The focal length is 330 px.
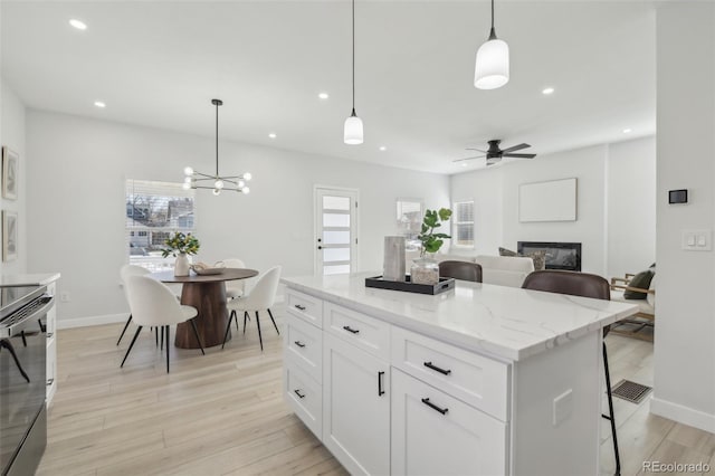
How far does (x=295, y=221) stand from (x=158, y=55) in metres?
3.35

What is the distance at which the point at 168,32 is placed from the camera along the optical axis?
239cm

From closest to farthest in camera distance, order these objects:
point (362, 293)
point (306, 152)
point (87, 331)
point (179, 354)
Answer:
point (362, 293)
point (179, 354)
point (87, 331)
point (306, 152)

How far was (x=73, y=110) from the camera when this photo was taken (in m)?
3.84

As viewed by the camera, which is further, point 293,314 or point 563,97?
point 563,97

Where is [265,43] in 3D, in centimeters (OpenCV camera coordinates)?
(-70, -149, 252)

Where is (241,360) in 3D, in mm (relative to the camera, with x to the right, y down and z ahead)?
(-1060, 1121, 3035)

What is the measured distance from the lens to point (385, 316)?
4.12 ft

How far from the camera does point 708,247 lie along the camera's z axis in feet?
6.24

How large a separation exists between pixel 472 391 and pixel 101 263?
189 inches

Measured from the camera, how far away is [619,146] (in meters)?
5.48

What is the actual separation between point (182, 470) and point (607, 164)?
6.85 m

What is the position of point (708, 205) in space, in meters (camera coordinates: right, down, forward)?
(2.02, -0.19, 1.91)

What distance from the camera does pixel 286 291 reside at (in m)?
2.10

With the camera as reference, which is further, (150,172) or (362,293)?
(150,172)

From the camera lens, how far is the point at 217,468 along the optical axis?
5.43 ft

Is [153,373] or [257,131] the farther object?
[257,131]

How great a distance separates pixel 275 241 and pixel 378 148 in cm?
235

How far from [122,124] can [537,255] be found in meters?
5.99

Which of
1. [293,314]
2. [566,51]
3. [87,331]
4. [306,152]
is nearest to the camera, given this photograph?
[293,314]

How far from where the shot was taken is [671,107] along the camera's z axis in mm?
2029

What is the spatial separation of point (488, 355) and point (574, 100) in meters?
3.87

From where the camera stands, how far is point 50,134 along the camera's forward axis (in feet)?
12.8
